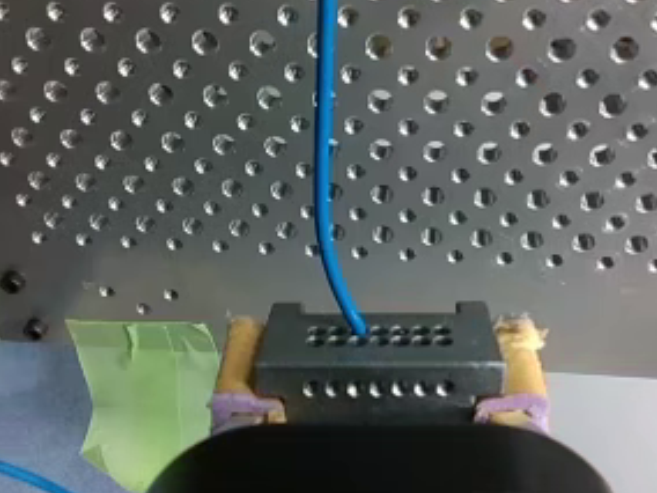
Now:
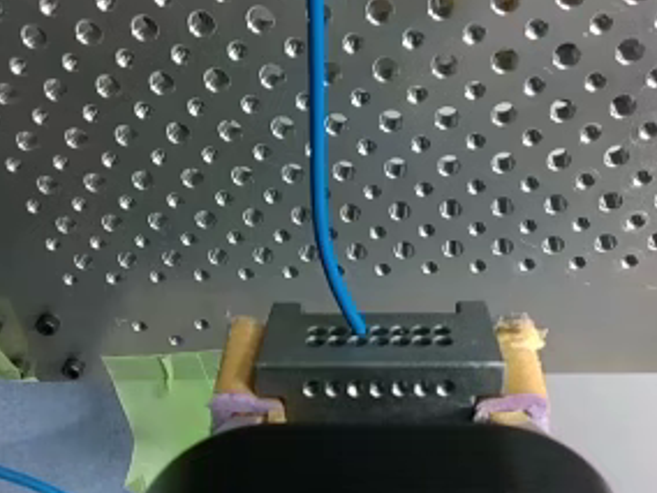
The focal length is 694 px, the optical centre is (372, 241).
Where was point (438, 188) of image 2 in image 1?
[422, 174]
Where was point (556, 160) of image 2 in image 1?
[542, 155]
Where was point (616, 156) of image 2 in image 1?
[602, 155]
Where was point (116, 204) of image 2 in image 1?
[92, 164]
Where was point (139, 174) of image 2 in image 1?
[118, 134]
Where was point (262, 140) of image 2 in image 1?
[247, 109]
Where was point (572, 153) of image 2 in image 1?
[558, 149]
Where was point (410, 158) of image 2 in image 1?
[396, 141]
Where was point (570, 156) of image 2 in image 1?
[556, 151]
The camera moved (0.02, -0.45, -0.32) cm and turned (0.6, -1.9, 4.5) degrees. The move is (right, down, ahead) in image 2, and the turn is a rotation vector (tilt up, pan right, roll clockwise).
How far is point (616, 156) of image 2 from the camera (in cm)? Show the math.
In image 1: (602, 155)
Lens distortion: small
Corrected for the turn = (602, 155) rotated by (-0.6, 1.9, -4.5) degrees = (620, 143)
Parallax in y = 143 - 156 = -13 px
Pixels from centre = 143 - 241 = -98 px
Depth = (focal length * move down - pixels from centre * move ahead) / parallax = (694 * (-0.45) - (-98) * (-0.32)) / (-13) = (-312.3 - 31.36) / (-13) = -343.66 / (-13) = 26.4 cm
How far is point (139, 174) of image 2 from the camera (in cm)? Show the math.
In image 1: (118, 134)
Lens distortion: small
Corrected for the turn = (118, 134) rotated by (-0.6, 1.9, -4.5) degrees = (137, 162)
Parallax in y = 162 - 174 = -12 px
Pixels from centre = 162 - 241 = -79 px
Depth = (focal length * move down - pixels from centre * move ahead) / parallax = (694 * (-0.45) - (-79) * (-0.32)) / (-12) = (-312.3 - 25.28) / (-12) = -337.58 / (-12) = 28.1 cm
